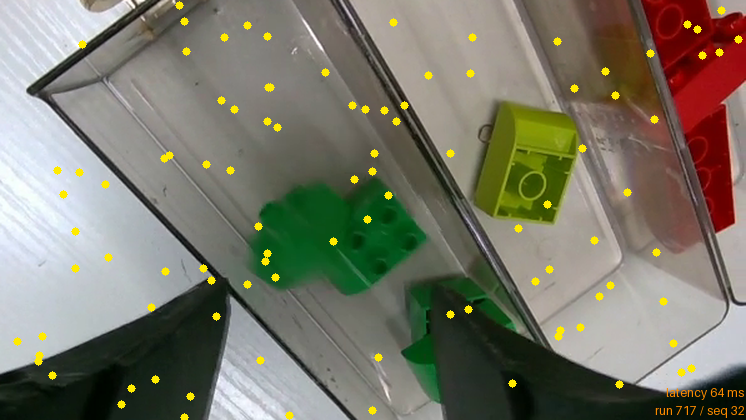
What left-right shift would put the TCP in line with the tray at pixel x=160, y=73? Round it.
Left by 0.06 meters
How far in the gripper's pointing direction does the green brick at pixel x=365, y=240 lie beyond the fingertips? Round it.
0.04 meters
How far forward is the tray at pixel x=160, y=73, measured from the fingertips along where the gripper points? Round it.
0.08 meters
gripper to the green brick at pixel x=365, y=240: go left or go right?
Right
